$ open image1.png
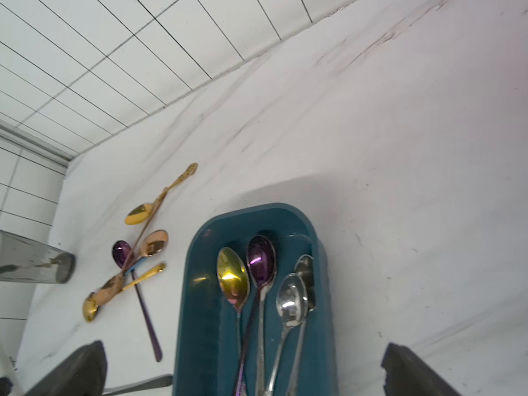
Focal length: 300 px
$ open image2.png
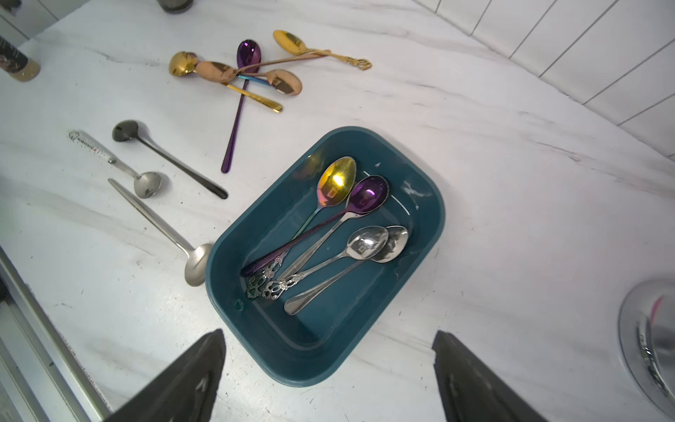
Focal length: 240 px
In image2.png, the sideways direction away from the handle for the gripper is right.
